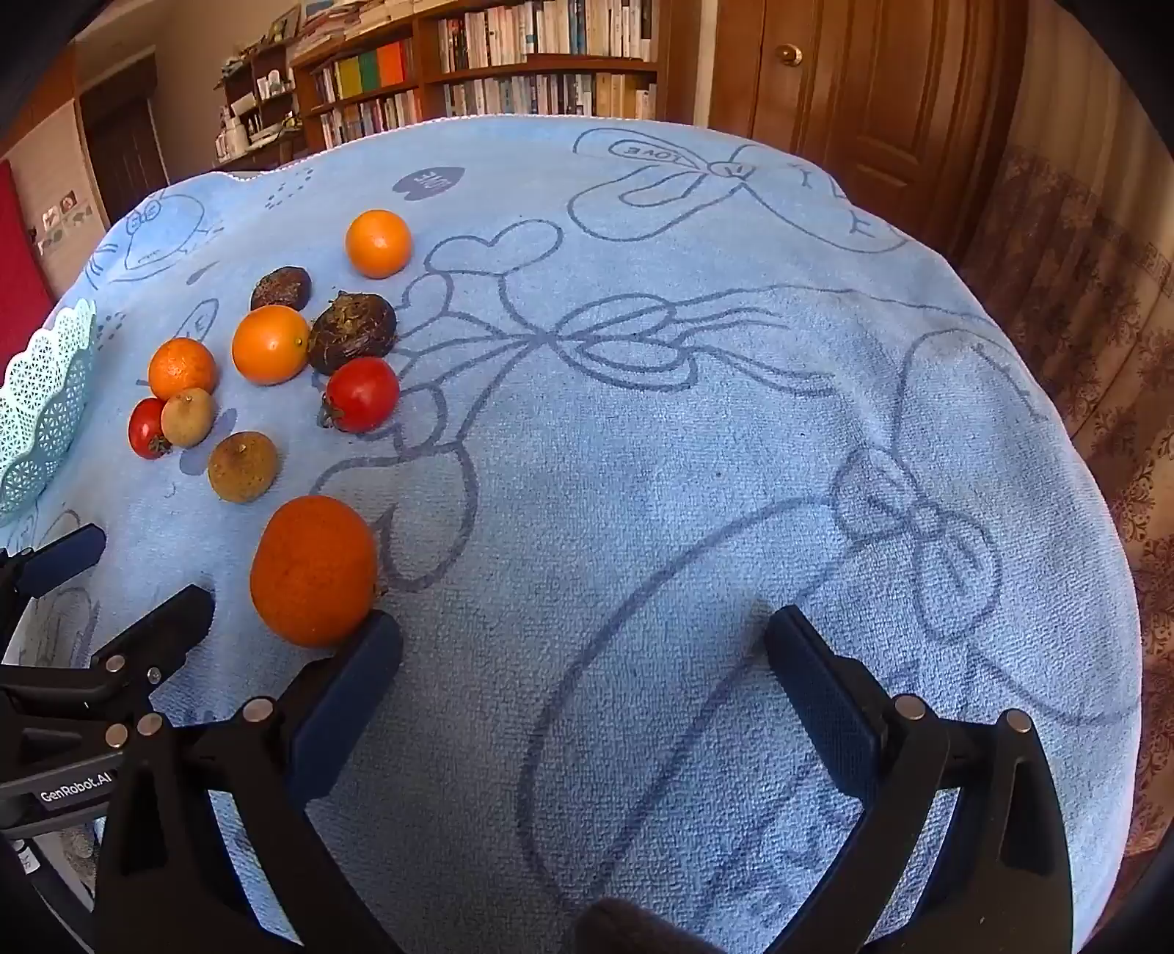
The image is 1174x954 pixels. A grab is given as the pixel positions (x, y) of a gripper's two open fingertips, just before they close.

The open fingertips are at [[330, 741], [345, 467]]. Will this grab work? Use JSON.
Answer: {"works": true}

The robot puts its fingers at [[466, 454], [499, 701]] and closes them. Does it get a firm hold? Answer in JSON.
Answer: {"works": false, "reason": "misses"}

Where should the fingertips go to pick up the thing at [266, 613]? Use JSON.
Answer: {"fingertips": [[278, 679], [395, 505]]}

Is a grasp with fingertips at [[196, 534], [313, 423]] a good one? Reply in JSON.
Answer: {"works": true}

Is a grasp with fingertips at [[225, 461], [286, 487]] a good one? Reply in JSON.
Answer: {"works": true}

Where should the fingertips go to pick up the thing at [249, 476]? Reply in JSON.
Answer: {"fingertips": [[205, 523], [301, 432]]}

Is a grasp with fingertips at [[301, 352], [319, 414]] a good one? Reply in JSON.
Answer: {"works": false, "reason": "finger_hits_object"}

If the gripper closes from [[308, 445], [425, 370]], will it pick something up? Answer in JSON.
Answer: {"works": true}

